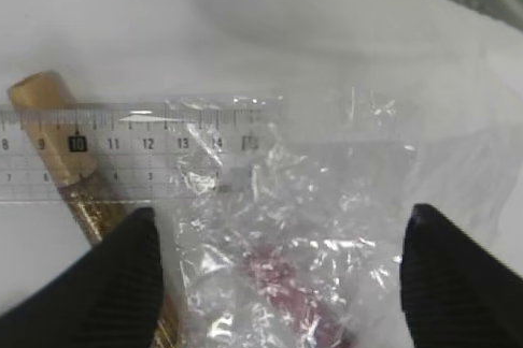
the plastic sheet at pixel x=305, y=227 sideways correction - right 1.0 cm
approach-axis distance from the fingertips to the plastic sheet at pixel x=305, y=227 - 5.8 cm
